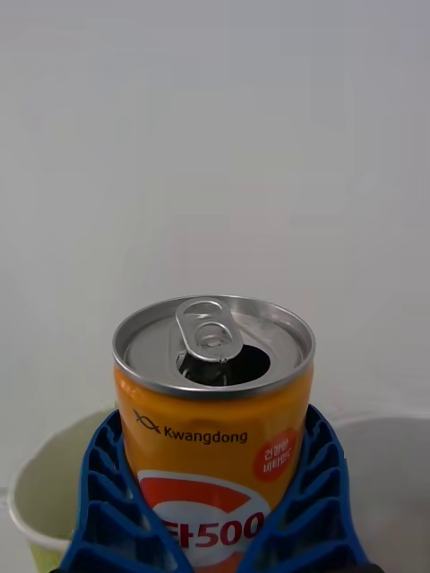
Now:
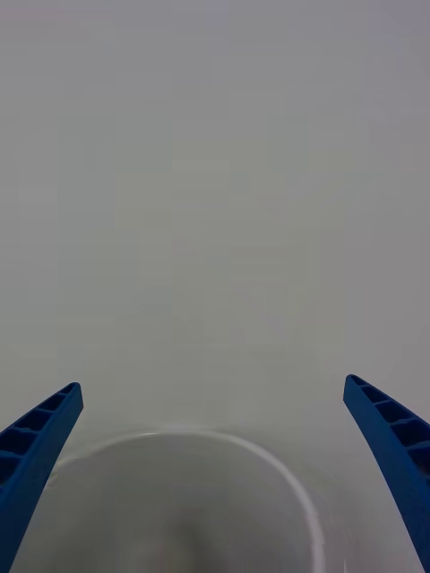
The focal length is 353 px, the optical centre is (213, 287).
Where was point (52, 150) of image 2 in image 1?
[297, 157]
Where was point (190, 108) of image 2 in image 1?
out of view
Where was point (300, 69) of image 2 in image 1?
out of view
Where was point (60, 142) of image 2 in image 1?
[305, 150]
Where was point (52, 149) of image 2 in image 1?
[297, 157]
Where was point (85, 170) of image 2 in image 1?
[328, 174]
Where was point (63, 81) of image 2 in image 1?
[309, 93]
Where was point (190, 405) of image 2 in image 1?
out of view
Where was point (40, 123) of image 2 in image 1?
[287, 133]
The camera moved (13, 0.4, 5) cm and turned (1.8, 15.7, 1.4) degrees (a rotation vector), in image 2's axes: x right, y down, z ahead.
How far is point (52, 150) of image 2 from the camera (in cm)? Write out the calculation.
Same point in image 1: (297, 157)
Lens distortion: small
With the camera's turn undone = (297, 157) rotated by (-1.8, -15.7, -1.4) degrees = (195, 172)
Shift in x = 195 - 52 = 143 px
Pixels from centre = 195 - 213 = -18 px
Depth = (focal length * move right - pixels from centre * move ahead) / shift = (353 * 13 - (-18) * 5) / 143 = (4589 - (-90)) / 143 = 4679 / 143 = 32.7 cm
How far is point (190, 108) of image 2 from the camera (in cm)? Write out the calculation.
Same point in image 1: out of view, so can't triangulate
Depth by eye ~ 32.3 cm
